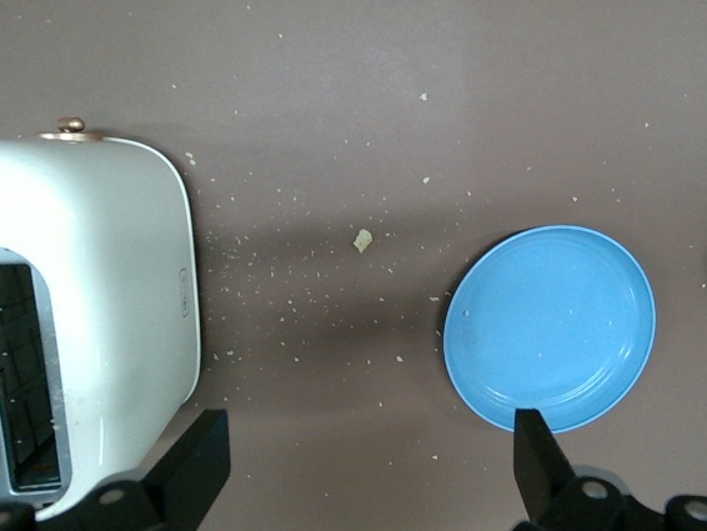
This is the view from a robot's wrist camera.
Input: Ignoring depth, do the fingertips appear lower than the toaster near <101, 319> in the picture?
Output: Yes.
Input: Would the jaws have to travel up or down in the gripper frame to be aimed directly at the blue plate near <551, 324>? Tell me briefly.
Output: It's down.
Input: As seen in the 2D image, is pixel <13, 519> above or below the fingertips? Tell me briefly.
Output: In the 2D image, pixel <13, 519> is below the fingertips.
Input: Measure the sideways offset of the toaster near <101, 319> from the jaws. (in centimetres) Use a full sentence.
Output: I need to move sideways to line up with the toaster near <101, 319>, and the move is 15.1 cm left.
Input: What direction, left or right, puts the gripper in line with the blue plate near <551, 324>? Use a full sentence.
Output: Relative to the end effector, the blue plate near <551, 324> falls on the right.
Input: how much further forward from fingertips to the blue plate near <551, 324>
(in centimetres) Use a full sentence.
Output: Moving straight along its axis, the tool tip reaches the level of the blue plate near <551, 324> after 28.5 cm.
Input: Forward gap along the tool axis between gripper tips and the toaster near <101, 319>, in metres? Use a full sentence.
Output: Ignoring sideways offset, the toaster near <101, 319> is ahead of the fingertips along the gripper's axis by 0.093 m.
